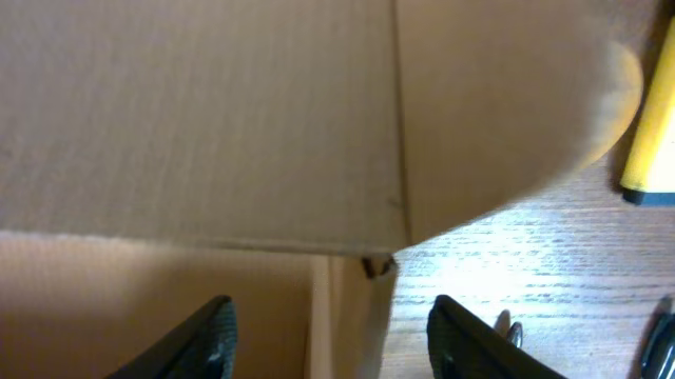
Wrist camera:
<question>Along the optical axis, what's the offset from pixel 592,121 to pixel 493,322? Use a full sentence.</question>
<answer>Pixel 493,322 is farther from the camera than pixel 592,121 by 0.031 m.</answer>
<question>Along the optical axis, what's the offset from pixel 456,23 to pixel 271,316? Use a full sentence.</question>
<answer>Pixel 271,316 is farther from the camera than pixel 456,23 by 0.033 m.</answer>
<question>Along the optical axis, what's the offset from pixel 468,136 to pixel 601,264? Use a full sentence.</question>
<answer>Pixel 601,264 is farther from the camera than pixel 468,136 by 0.029 m.</answer>
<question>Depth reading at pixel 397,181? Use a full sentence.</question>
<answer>Seen from the camera, pixel 397,181 lies at a depth of 0.161 m.</answer>
